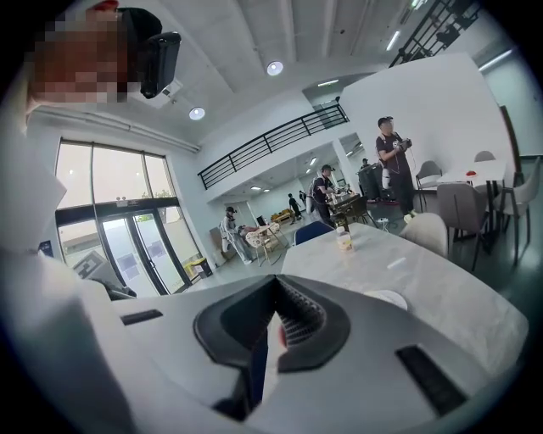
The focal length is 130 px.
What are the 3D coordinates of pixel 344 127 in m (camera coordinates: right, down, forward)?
(2.349, -2.967, 3.472)

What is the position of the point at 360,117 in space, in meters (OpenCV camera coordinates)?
(2.472, -2.831, 2.710)

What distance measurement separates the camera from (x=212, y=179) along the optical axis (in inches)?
185.68

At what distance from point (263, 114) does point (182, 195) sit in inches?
156.44

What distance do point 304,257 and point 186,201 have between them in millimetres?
4442

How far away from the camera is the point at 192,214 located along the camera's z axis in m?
3.91

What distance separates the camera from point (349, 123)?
11.129 feet

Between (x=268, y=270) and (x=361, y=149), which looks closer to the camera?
(x=268, y=270)

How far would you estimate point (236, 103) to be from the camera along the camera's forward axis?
3.79 meters

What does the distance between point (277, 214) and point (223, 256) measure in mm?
2991

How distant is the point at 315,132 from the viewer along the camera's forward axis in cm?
372.9

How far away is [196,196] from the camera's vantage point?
4329 millimetres

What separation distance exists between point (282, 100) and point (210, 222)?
5245mm

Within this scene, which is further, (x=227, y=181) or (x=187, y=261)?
(x=227, y=181)

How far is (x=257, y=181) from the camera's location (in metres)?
4.95

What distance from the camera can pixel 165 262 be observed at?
9.311ft

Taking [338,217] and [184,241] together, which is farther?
[184,241]
